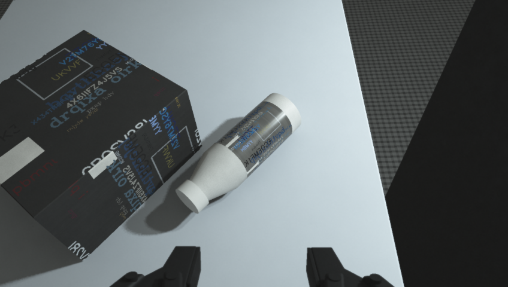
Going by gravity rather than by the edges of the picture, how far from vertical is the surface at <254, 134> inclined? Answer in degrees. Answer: 68
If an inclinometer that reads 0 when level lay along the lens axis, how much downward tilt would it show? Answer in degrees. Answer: 53
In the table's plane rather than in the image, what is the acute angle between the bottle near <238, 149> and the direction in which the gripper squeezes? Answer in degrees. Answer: 49
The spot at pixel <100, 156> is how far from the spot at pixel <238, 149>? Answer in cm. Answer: 12
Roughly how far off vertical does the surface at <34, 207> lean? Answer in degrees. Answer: 90
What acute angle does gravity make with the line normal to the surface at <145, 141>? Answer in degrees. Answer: 90
